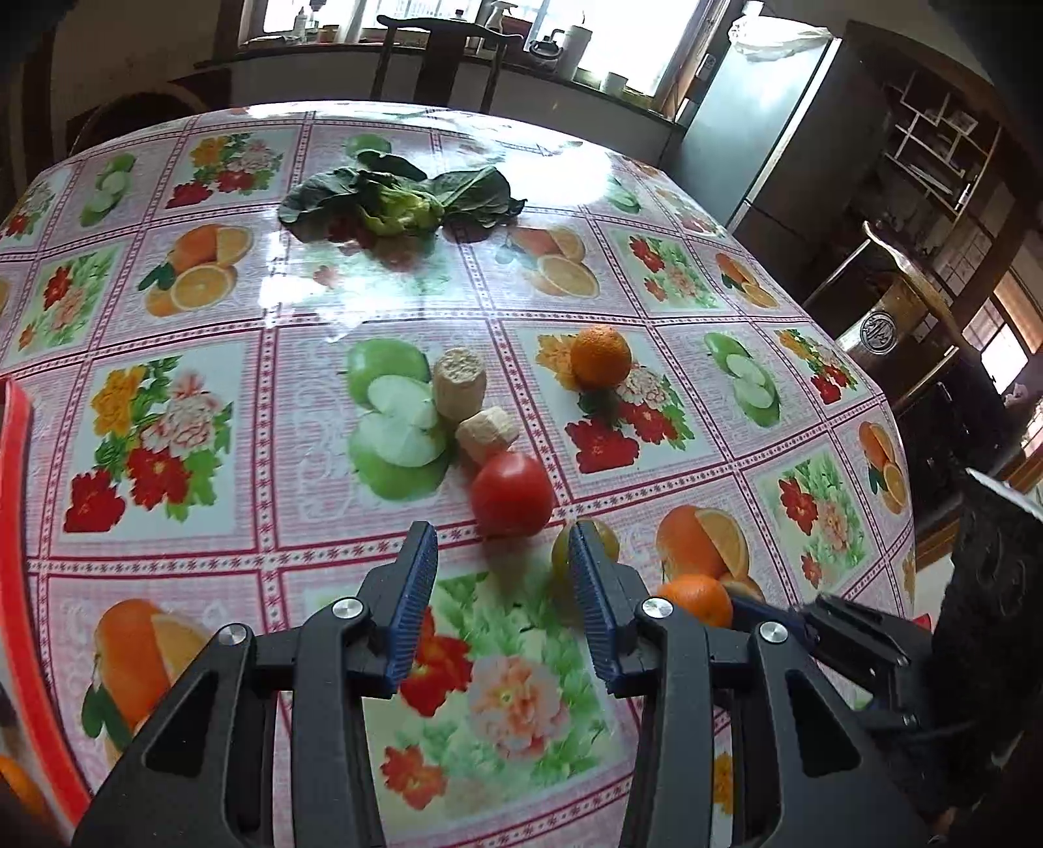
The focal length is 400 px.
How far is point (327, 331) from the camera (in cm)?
18.9
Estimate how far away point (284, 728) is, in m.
0.091
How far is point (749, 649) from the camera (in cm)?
6.3
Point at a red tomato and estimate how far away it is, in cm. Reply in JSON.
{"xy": [512, 496], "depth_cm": 14.1}
